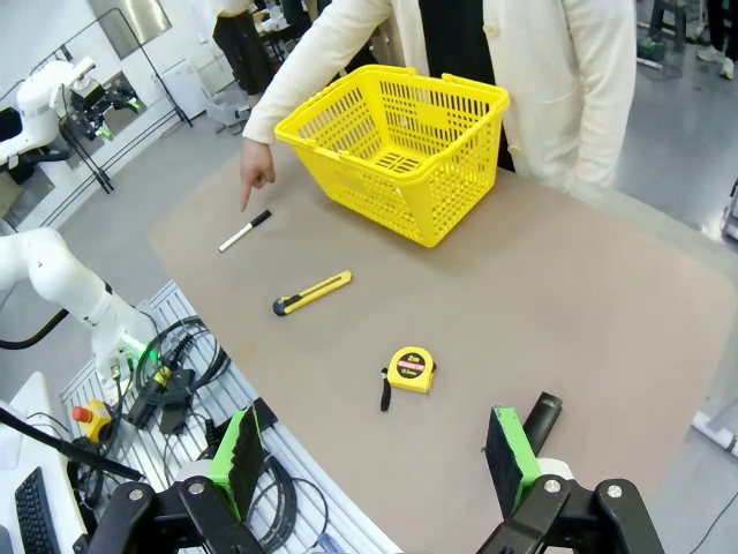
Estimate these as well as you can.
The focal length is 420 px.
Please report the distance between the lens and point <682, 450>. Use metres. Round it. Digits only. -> 1.08
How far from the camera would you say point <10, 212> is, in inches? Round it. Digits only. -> 124
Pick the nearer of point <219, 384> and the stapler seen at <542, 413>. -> stapler seen at <542, 413>
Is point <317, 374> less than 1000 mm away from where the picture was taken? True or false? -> True.
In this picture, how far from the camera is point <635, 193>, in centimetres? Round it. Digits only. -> 177
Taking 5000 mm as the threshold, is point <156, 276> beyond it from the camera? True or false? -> False.
